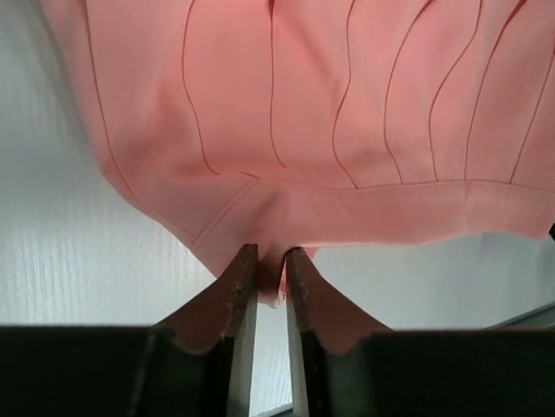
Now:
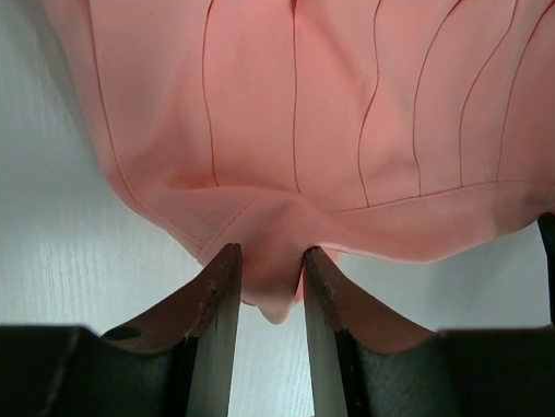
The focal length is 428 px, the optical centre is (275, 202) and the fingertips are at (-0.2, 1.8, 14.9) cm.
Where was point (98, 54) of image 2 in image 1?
[94, 48]
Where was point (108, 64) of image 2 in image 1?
[102, 57]
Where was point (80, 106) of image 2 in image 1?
[70, 98]
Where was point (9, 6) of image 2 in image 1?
[3, 1]
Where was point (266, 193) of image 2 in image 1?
[253, 182]
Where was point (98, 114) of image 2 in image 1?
[94, 106]
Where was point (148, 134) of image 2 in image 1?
[135, 124]
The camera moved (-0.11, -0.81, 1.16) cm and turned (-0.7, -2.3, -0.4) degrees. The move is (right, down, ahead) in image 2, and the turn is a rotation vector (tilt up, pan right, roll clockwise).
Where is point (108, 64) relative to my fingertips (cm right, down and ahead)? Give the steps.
Same point in image 1: (102, 57)
Lens distortion: too large to triangulate
Estimated depth ≈ 14.5 cm
Right of the camera = (x − centre x) × depth ÷ focal length = (108 − 275) × 14.5 ÷ 428 = -5.7 cm
Down from the camera = (y − centre y) × depth ÷ focal length = (64 − 202) × 14.5 ÷ 428 = -4.7 cm
From the fingertips = (right, down, depth) − fingertips = (-5.7, -4.7, 14.5) − (-0.2, 1.8, 14.9) = (-5.5, -6.5, -0.4) cm
Would the fingertips close on that exact spot? no
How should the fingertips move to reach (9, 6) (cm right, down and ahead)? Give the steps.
Same point in image 1: (3, 1)
Lens distortion: small
Without the rotation = (3, 1) rotated by (0.7, 2.3, 0.4) degrees = (26, -2)
Parallax in x = 26 − 9 = 17 px
Pixels from centre = 26 − 275 = -249 px
Depth = (focal length × move right − pixels from centre × move ahead) ÷ parallax = (428 × (-0.11) − (-249) × 1.16) ÷ 17 = (-47.08 − (-288.84)) ÷ 17 = 241.76 ÷ 17 = 14.2 cm
Right of the camera ≈ -9.0 cm
Down from the camera ≈ -6.6 cm
From the fingertips = (right, down, depth) − fingertips = (-9.0, -6.6, 14.2) − (-0.2, 1.8, 14.9) = (-8.8, -8.4, -0.7) cm
Would the fingertips close on that exact spot? no
